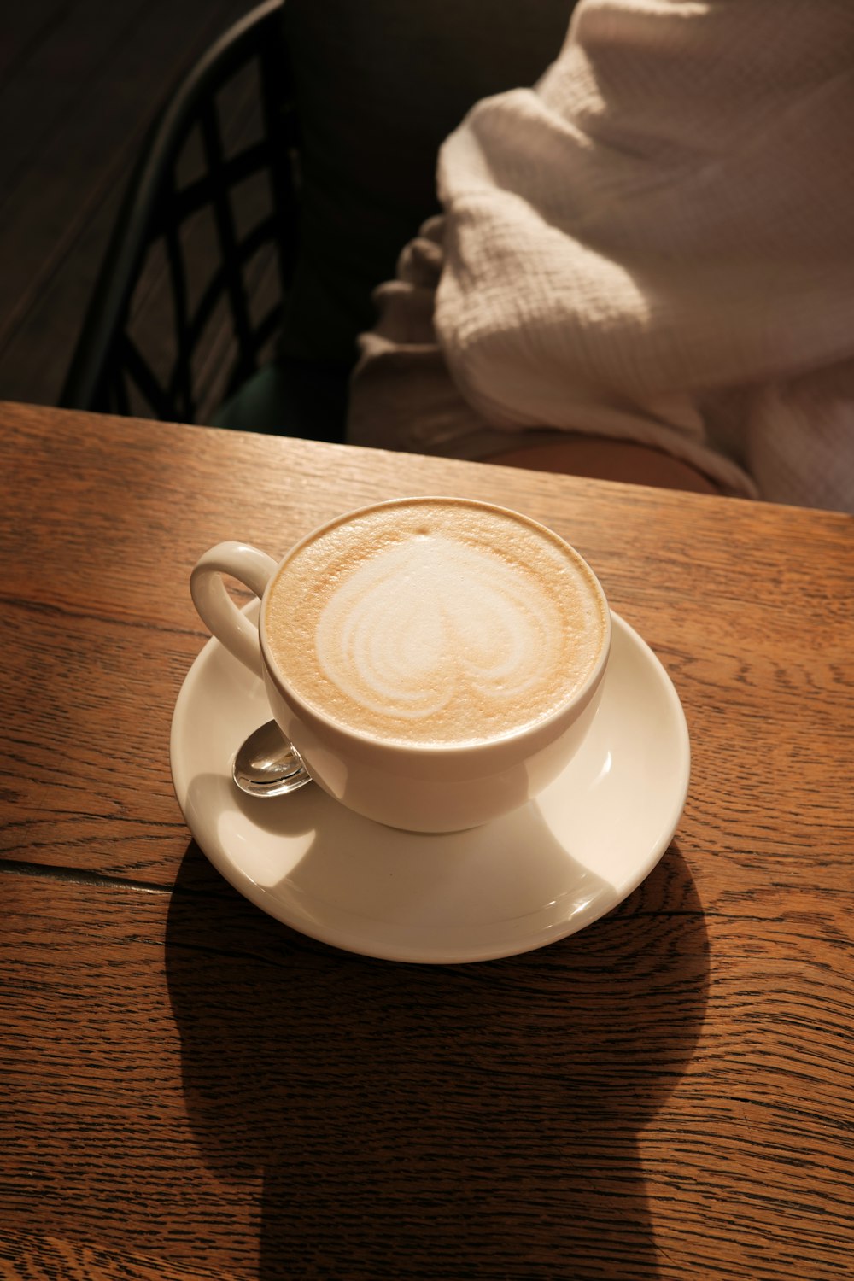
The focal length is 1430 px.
### How broad is the white ceramic cup @ x=399, y=763?
(A) 0.06 m
(B) 0.09 m
(B)

### Is the white saucer small enough across to fit a 0.07 m opening?
(A) Yes
(B) No
(B)

### Tell me how wide the coffee cup @ x=422, y=655 is.
(A) 0.09 m
(B) 0.04 m
(C) 0.06 m
(D) 0.02 m
(A)

### Find the distance between the white saucer and the camera.
(A) 0.41 m
(B) 0.20 m
(A)

